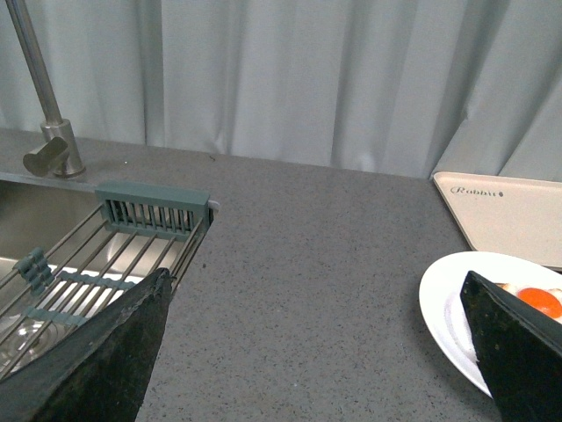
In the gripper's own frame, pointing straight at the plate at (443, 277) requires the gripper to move down.
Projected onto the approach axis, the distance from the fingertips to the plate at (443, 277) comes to 24.9 centimeters.
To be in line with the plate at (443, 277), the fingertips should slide 18.7 centimeters to the right.
